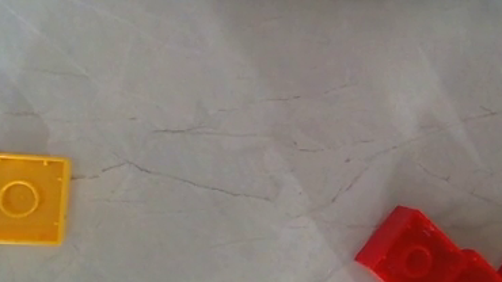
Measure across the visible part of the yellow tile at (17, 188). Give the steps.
Physical size ≈ 3.1 cm
Edges: (14, 242), (20, 154)
Size in pixels = √((20 − 14)² + (242 − 154)²) = 88 px
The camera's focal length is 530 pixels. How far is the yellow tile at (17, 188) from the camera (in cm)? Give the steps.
Distance = focal length × physical size / size in pixels = 530 × 3.1 / 88 = 18.7 cm
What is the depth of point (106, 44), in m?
0.208
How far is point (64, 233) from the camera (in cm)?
20.2
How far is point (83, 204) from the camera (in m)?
0.205
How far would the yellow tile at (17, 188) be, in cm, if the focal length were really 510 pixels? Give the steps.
Distance = focal length × physical size / size in pixels = 510 × 3.1 / 88 = 18.0 cm
